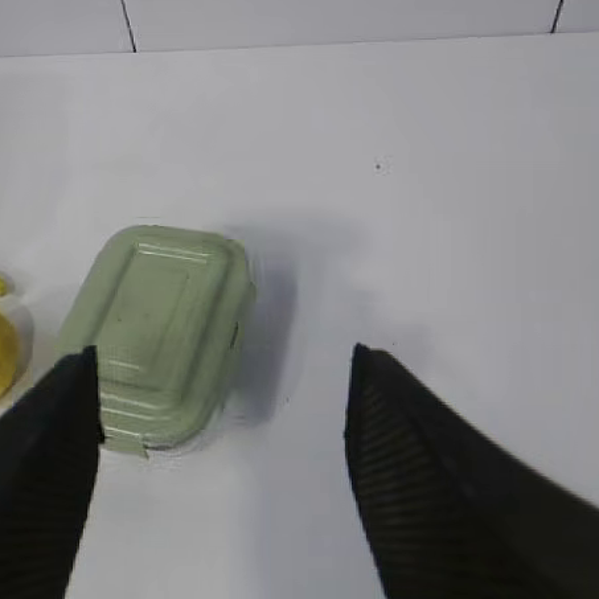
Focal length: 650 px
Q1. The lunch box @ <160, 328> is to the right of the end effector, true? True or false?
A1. False.

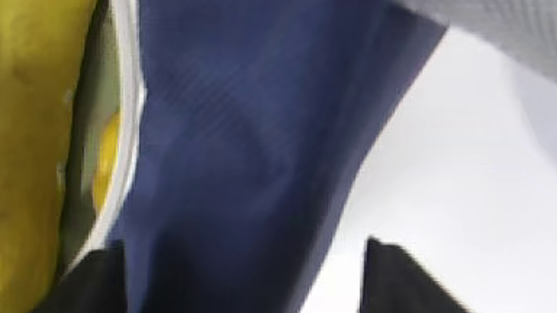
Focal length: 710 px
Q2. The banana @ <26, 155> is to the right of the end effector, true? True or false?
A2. False.

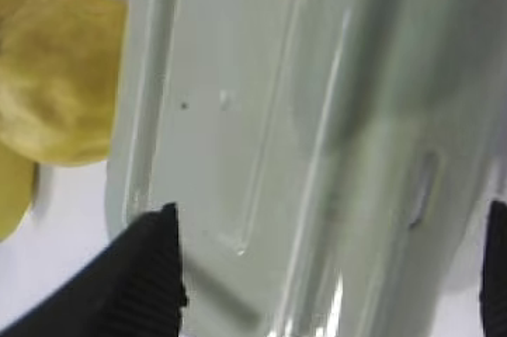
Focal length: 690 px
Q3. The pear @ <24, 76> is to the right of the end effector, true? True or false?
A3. False.

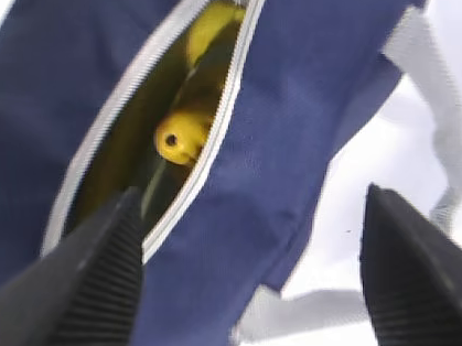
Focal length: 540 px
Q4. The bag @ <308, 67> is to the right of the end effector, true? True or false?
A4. True.

